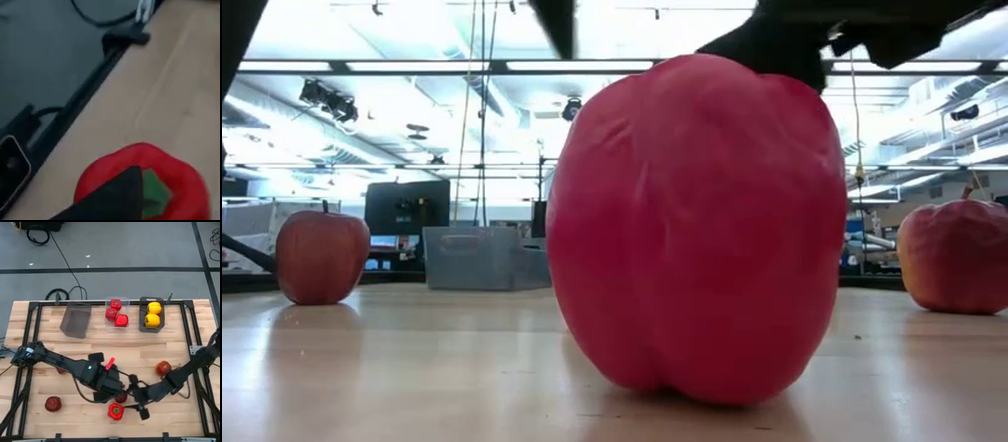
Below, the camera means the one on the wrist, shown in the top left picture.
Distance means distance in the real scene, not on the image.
Between point x=134, y=79 and point x=50, y=65, the distance is 1.40 m.
The camera is separated from point x=71, y=20 by 2.08 m.
The distance from the camera to point x=42, y=16 is 2.15 m.
Measured from the camera, point x=50, y=65 is 1.71 m away.
